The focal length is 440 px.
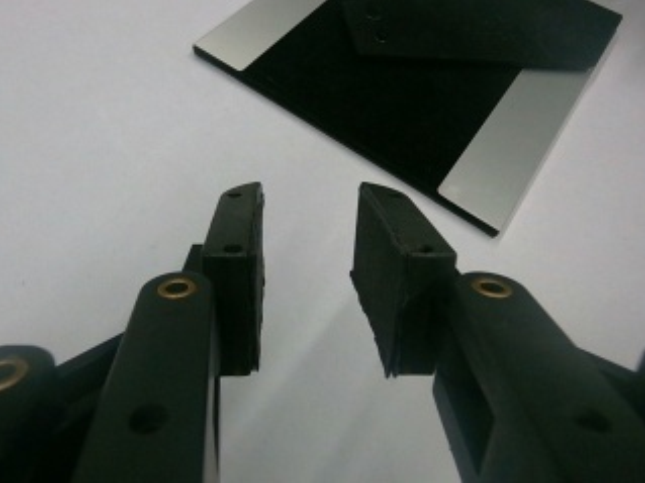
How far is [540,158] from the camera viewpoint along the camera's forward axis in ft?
0.67

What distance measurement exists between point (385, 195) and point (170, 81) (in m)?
0.14

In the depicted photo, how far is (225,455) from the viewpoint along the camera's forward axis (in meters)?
0.13

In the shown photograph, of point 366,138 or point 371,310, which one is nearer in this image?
point 371,310

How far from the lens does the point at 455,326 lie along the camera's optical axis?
0.08 meters

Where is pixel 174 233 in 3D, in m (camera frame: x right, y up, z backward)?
(-0.055, 0.003, -0.160)

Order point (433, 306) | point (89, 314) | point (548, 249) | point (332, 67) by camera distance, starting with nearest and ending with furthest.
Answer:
1. point (433, 306)
2. point (89, 314)
3. point (548, 249)
4. point (332, 67)

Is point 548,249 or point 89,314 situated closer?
point 89,314

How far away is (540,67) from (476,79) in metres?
0.04

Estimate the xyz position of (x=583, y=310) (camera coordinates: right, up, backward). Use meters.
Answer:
(0.096, -0.026, -0.171)

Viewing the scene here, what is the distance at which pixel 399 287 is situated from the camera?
0.08 metres

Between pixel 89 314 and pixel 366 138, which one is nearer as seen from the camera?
pixel 89 314

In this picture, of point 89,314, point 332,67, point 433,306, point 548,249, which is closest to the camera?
point 433,306

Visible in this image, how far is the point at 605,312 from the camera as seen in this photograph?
173mm

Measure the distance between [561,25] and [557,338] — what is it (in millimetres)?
237

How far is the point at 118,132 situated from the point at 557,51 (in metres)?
0.22

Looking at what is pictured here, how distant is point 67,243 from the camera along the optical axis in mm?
151

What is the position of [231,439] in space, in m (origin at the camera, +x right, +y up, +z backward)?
(-0.028, -0.060, -0.130)

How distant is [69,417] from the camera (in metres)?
0.06

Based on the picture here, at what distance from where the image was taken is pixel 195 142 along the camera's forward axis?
18.1 centimetres

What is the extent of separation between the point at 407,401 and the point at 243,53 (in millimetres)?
166

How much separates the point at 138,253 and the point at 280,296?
53 mm

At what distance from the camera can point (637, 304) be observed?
0.579 feet
